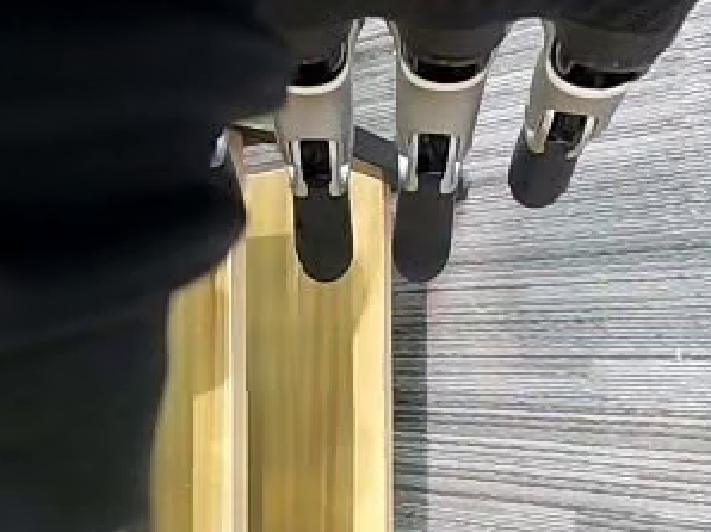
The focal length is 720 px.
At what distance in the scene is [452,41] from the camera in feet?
0.35

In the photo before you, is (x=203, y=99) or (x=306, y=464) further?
(x=306, y=464)

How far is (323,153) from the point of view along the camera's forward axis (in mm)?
142

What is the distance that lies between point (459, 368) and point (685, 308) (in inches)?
7.86

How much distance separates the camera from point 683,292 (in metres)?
0.55

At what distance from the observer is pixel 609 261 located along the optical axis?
0.58 m

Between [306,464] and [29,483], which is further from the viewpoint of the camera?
[306,464]

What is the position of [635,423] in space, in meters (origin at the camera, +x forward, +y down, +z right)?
(0.560, 0.125, 0.222)

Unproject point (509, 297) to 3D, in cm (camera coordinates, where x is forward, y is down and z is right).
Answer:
(62.6, 2.7, 13.4)

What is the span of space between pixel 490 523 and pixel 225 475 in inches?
13.24

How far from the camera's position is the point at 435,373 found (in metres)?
0.66

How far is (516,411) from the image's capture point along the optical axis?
0.62 metres

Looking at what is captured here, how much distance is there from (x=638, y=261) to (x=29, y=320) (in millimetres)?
573

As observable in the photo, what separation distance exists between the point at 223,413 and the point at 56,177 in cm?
34.4

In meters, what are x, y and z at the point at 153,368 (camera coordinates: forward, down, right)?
(0.059, 0.008, -0.016)

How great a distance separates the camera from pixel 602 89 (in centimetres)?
12.6

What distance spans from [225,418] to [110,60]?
1.141ft

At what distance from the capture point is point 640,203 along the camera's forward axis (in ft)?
1.87

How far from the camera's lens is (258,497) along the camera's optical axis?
2.060ft

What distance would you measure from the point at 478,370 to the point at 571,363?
0.278 ft

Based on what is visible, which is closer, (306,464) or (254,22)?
(254,22)
